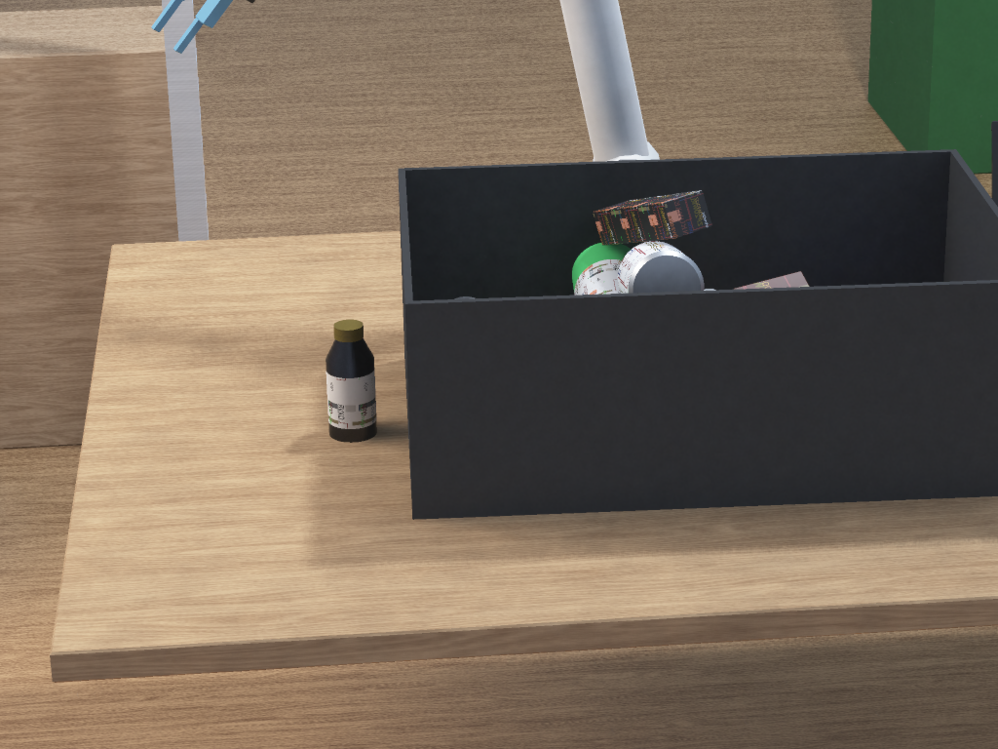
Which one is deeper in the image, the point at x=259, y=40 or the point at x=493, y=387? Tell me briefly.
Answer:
The point at x=259, y=40 is further.
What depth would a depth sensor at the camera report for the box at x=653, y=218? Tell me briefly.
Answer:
Close to 2.51 meters.
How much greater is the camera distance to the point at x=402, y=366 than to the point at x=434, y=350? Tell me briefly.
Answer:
Estimated 0.42 meters.
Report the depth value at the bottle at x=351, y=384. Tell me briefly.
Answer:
That's 2.53 meters.
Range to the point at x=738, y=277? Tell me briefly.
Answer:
Approximately 2.73 meters.
